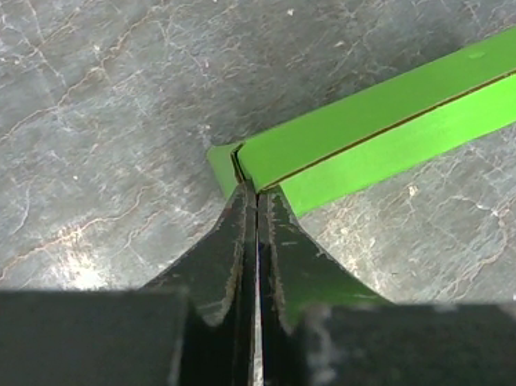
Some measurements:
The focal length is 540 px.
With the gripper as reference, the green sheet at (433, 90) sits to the right.
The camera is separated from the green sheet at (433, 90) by 15.5 cm.
